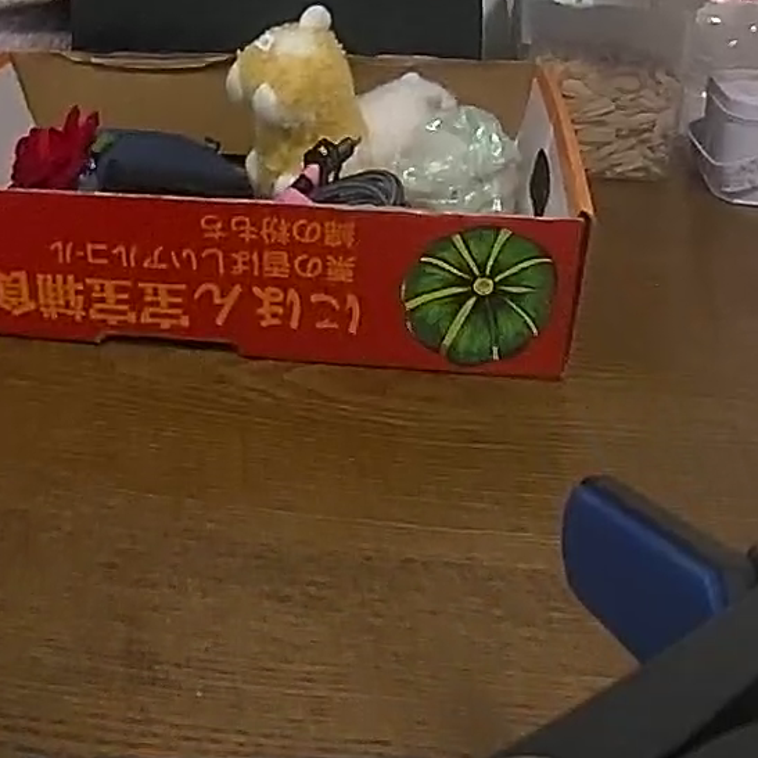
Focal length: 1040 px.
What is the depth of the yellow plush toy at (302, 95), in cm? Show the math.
Physical span ≈ 5.6 cm
Edge pixels: (250, 119), (352, 73)
Span in pixels = √((352 - 250)² + (119 - 73)²) = 112 px
Distance = focal length × physical span / span in pixels = 1040 × 5.6 / 112 = 52.0 cm
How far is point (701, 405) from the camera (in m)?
0.371
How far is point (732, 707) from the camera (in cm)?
6.3
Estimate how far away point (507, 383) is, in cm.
39.3
